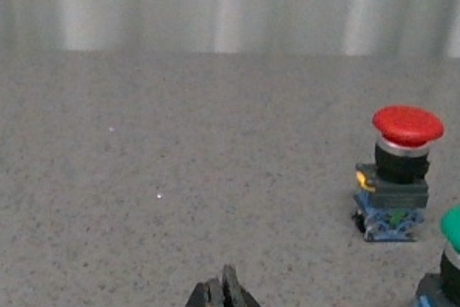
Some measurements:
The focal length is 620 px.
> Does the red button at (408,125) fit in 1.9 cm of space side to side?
no
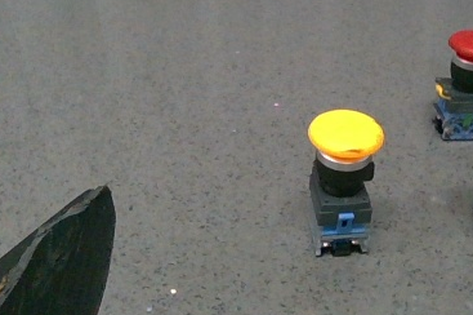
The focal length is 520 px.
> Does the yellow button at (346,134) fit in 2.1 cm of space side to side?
no
